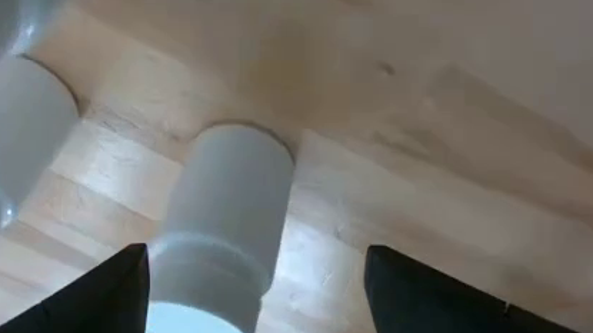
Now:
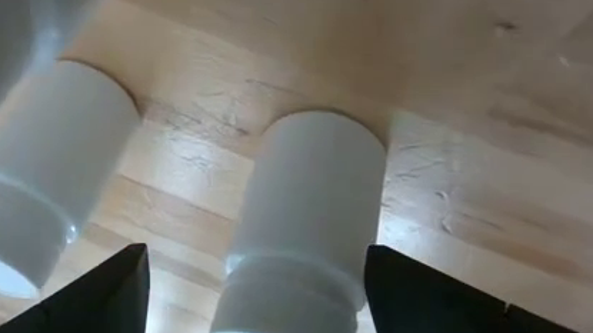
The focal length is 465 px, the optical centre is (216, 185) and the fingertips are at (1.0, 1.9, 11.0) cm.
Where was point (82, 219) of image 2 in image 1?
[18, 205]
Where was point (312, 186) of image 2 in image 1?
[232, 186]
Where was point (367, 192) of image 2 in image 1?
[279, 196]
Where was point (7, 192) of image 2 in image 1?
out of view
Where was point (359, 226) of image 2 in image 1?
[272, 224]
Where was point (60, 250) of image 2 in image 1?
out of view
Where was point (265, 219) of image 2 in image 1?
[197, 212]
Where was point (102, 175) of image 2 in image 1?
[42, 165]
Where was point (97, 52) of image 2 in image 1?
[50, 54]
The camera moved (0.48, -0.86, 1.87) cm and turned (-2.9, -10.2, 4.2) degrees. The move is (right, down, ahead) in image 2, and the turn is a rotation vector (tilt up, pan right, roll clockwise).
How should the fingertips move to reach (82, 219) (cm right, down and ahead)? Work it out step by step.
Match in image 1: (18, 205)
Lens distortion: small
Corrected for the turn = (18, 205) rotated by (2.9, 10.2, -4.2) degrees = (111, 192)
Disparity in x = 111 - 82 = 29 px
Pixels from centre = 111 - 216 = -105 px
Depth = (focal length * move right - pixels from centre * move ahead) / disparity = (465 * 0.48 - (-105) * 1.87) / 29 = (223.2 - (-196.35)) / 29 = 419.55 / 29 = 14.5 cm
Right of the camera = (x - centre x) * depth / focal length = (82 - 216) * 14.5 / 465 = -4.2 cm
Down from the camera = (y - centre y) * depth / focal length = (219 - 185) * 14.5 / 465 = 1.1 cm
Offset = (right, down, depth) - fingertips = (-4.2, 1.1, 14.5) - (1.0, 1.9, 11.0) = (-5.2, -0.8, 3.5) cm
Between the fingers? no
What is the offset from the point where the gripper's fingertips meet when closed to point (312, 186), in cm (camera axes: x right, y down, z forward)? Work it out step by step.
Match in image 1: (232, 186)
Lens distortion: small
Corrected for the turn = (232, 186) rotated by (2.9, 10.2, -4.2) degrees = (315, 158)
Disparity in y = 158 - 186 = -28 px
Pixels from centre = 158 - 185 = -27 px
Depth = (focal length * move down - pixels from centre * move ahead) / disparity = (465 * (-0.86) - (-27) * 1.87) / (-28) = (-399.9 - (-50.49)) / (-28) = -349.41 / (-28) = 12.5 cm
Right of the camera = (x - centre x) * depth / focal length = (312 - 216) * 12.5 / 465 = 2.6 cm
Down from the camera = (y - centre y) * depth / focal length = (186 - 185) * 12.5 / 465 = 0.0 cm
Offset = (right, down, depth) - fingertips = (2.6, 0.0, 12.5) - (1.0, 1.9, 11.0) = (1.6, -1.9, 1.5) cm
Between the fingers? no
